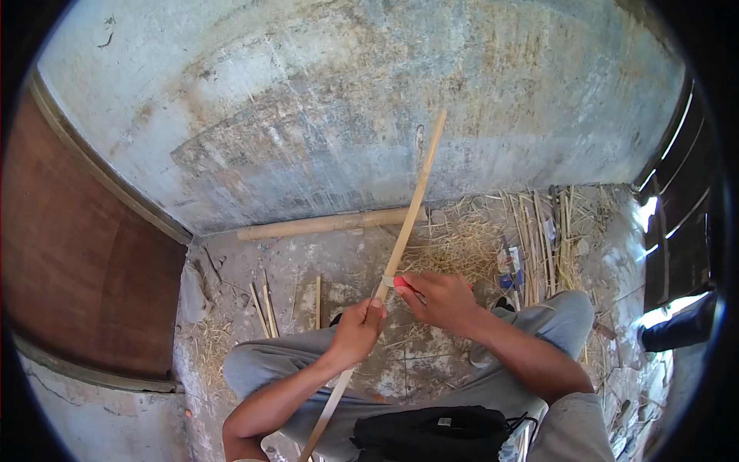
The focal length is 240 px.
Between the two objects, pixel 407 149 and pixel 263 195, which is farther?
pixel 263 195

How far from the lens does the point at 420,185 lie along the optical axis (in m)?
0.428

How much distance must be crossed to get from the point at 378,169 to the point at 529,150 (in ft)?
1.868

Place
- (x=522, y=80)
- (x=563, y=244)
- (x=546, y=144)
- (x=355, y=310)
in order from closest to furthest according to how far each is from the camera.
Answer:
(x=355, y=310)
(x=522, y=80)
(x=546, y=144)
(x=563, y=244)

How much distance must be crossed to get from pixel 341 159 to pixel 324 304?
1.698 ft

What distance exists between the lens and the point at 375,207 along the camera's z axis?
971 mm

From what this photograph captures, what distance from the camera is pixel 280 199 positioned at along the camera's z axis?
0.907 metres

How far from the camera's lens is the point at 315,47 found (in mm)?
408

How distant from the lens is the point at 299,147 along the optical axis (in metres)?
0.681

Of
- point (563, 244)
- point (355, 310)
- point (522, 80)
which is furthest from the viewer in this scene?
point (563, 244)

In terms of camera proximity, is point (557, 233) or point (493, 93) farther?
point (557, 233)

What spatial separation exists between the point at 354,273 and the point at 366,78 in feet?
2.138

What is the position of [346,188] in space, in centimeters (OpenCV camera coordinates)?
(-5.6, -16.0, 86.8)

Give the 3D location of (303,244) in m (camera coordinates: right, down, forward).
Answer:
(-0.246, 0.054, 0.979)

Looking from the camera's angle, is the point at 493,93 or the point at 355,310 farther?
the point at 493,93

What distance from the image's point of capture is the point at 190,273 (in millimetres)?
956

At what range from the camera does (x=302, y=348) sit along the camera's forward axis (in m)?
0.521

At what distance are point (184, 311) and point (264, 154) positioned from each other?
2.941ft

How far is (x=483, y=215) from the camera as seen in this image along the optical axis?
33.93 inches

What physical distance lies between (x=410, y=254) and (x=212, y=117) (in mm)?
805

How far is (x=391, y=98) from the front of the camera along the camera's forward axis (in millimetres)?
547

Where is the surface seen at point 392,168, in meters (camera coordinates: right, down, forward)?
(0.103, -0.213, 0.780)

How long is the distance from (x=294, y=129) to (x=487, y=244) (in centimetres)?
76.5
